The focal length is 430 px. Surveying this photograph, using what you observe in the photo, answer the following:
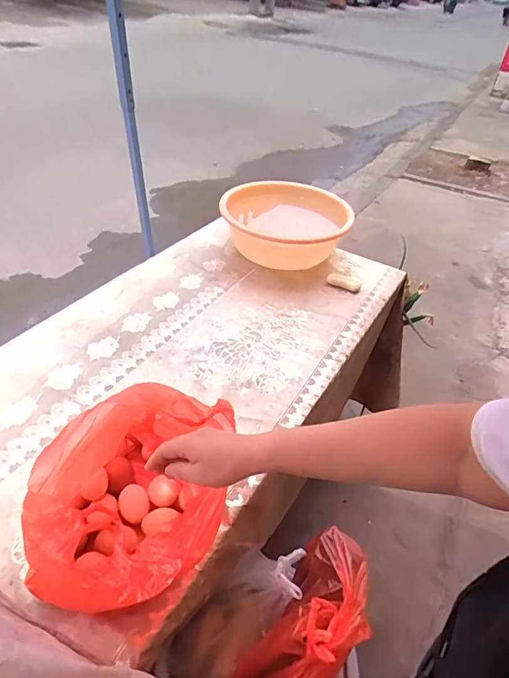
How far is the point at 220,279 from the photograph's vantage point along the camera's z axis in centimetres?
116.4

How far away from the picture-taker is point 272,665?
0.64 m

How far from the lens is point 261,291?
1126mm

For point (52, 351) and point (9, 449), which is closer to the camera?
point (9, 449)

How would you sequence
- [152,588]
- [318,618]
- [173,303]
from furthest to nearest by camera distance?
[173,303]
[318,618]
[152,588]

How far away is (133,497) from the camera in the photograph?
2.067ft

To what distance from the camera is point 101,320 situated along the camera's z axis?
3.245 feet

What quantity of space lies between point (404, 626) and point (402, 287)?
36.01 inches

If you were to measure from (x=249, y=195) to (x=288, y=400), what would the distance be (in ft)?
2.59

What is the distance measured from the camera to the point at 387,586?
1264 mm

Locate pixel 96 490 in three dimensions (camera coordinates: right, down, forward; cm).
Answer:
(-22.6, 21.6, 61.0)

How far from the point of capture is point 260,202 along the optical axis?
138.9cm

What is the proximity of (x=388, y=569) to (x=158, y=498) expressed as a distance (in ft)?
3.18

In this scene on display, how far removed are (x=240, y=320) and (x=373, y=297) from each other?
371 mm

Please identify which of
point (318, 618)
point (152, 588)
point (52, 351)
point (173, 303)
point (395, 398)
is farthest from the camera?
point (395, 398)

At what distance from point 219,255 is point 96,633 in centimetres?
96.4

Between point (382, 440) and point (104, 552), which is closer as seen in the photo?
point (382, 440)

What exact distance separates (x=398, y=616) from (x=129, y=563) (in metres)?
0.99

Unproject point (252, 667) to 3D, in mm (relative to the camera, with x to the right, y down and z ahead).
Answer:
(-3, 501, 653)

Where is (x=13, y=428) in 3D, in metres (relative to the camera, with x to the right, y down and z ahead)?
(-0.416, 0.155, 0.738)

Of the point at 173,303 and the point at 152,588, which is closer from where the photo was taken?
the point at 152,588

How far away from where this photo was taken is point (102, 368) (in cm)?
86.3

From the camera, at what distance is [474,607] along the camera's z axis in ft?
0.84
